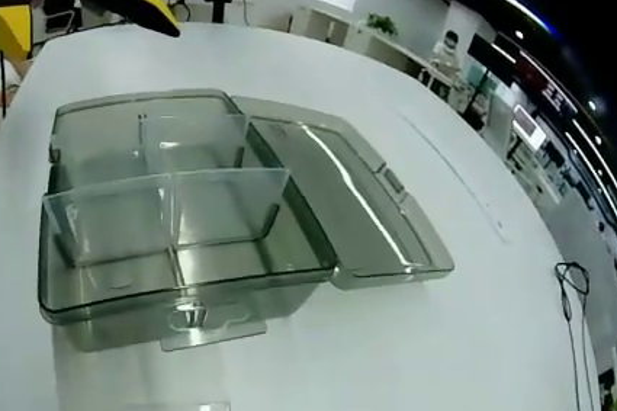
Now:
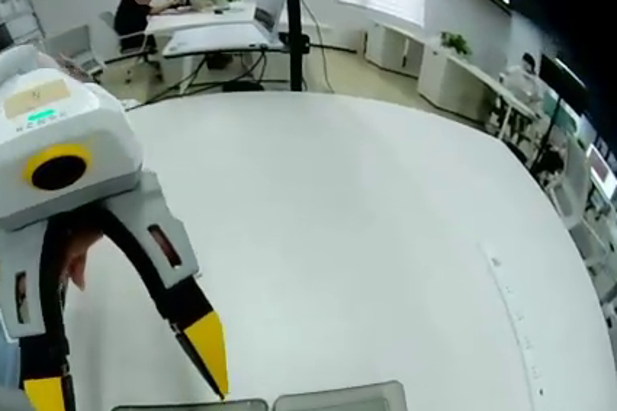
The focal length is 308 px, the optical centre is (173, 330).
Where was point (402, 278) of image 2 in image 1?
[322, 100]
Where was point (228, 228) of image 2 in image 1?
[159, 67]
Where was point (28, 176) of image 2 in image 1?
out of view
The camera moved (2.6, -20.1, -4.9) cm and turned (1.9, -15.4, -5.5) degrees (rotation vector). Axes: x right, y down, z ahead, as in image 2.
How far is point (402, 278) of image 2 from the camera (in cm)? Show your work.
Match in image 1: (322, 100)
Lens distortion: too large to triangulate
Depth ~ 26.7 cm
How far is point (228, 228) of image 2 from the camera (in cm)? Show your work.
Match in image 1: (159, 67)
Lens distortion: too large to triangulate
Depth ~ 33.0 cm
